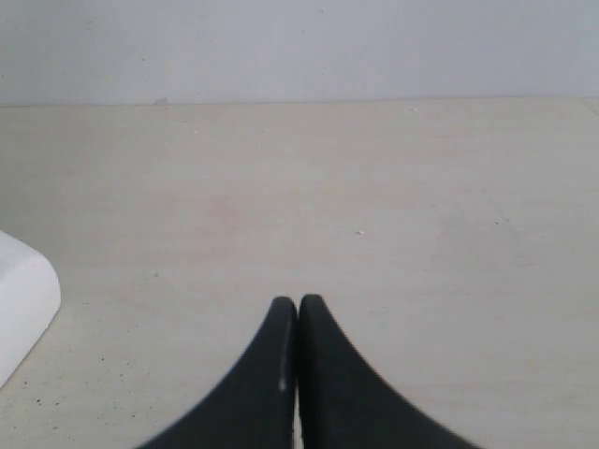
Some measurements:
The camera's distance to pixel (563, 37) comes out to 63 cm.
Relative to the camera, pixel (60, 226) sits at a depth of 45 cm.
The camera's distance to pixel (189, 279) comes out to 39 cm.
